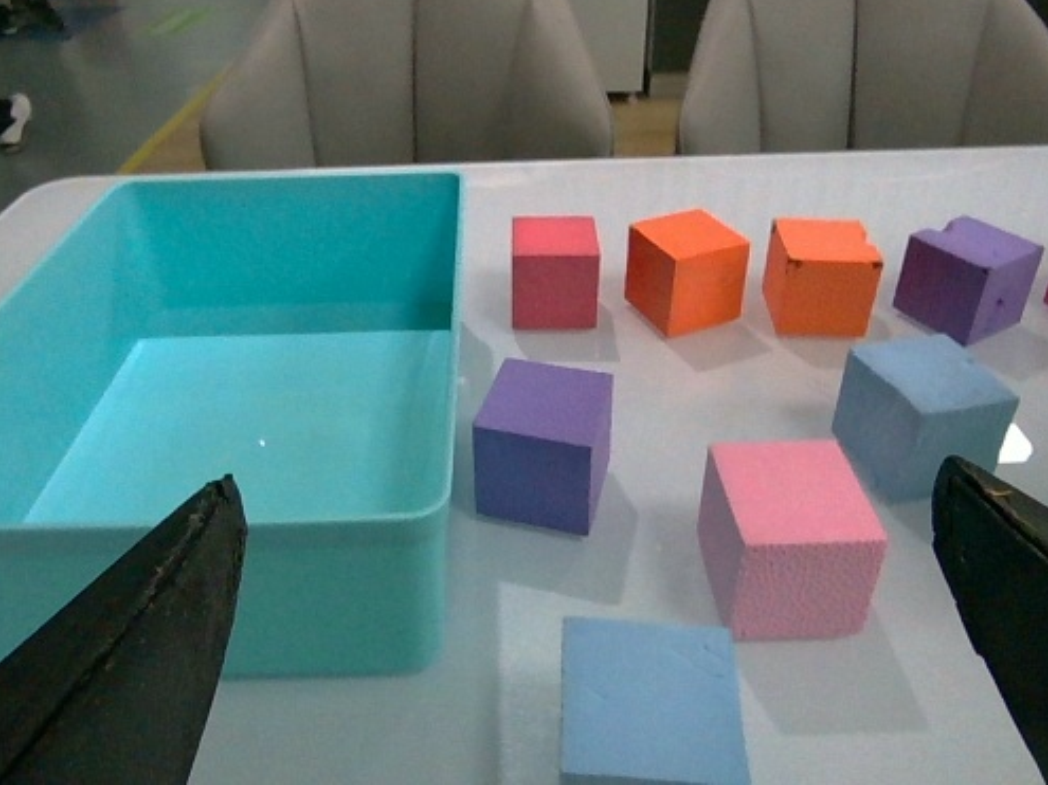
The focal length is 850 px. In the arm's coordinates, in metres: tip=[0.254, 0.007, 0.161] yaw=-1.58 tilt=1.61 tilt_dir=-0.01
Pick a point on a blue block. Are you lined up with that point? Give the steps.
Blue block: at (648, 688)
Where the gripper would land if lowered vertically: below the image
Offset right in the image ~ 0.050 m
Offset up in the image ~ 0.108 m
Image right, in the arm's axes = (cos(yaw), sin(yaw)) = (cos(-1.58), sin(-1.58)) = (-0.009, -1.000)
Image up, in the arm's axes = (-sin(yaw), cos(yaw)) = (1.000, -0.009)
Move = offset right * image right + offset up * image up = 0.050 * (-0.009, -1.000) + 0.108 * (1.000, -0.009) = (0.108, -0.051) m
Goal = tip + move = (0.254, 0.007) + (0.108, -0.051) = (0.362, -0.044) m
Distance to move = sqrt(0.108**2 + (-0.051)**2) = 0.119 m
Lined up (within 0.02 m)? 0.119 >= 0.02, so no
